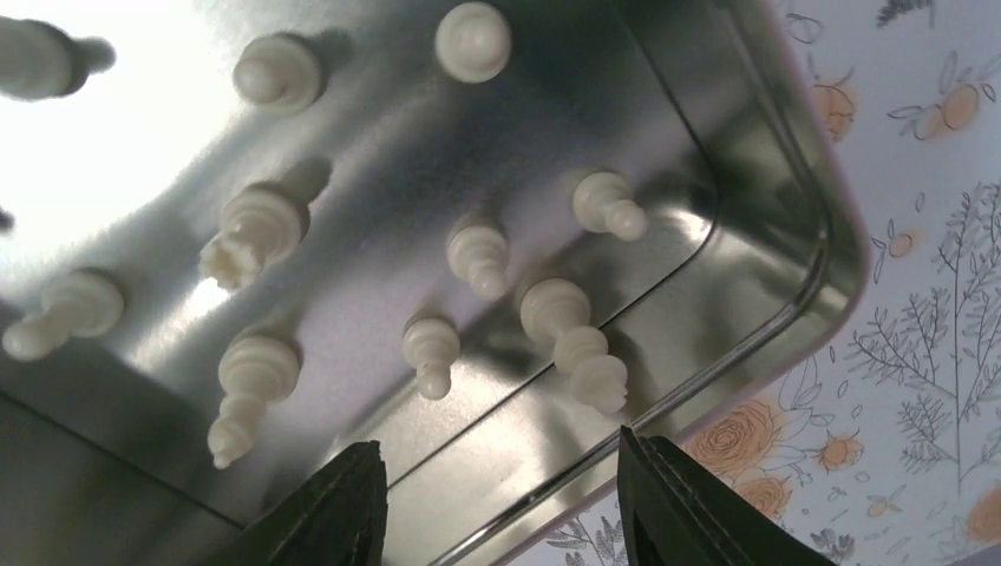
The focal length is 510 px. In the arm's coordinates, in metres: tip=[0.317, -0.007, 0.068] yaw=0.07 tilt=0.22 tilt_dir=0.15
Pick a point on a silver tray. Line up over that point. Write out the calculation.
Silver tray: pixel (816, 271)
Where the gripper would land: (471, 327)
Error right in the image ~ 0.067 m
Error up in the image ~ 0.029 m
Image right, in the arm's axes = (cos(yaw), sin(yaw)) = (cos(0.07), sin(0.07)) = (0.998, 0.070)
Image up, in the arm's axes = (-sin(yaw), cos(yaw)) = (-0.070, 0.998)
Move = error right * image right + error up * image up = 0.067 * (0.998, 0.070) + 0.029 * (-0.070, 0.998) = (0.065, 0.034) m
Target = tip + move = (0.317, -0.007) + (0.065, 0.034) = (0.382, 0.027) m
Distance to move = sqrt(0.065**2 + 0.034**2) = 0.073 m
Lined up already (within 0.02 m)? 0.073 >= 0.02, so no
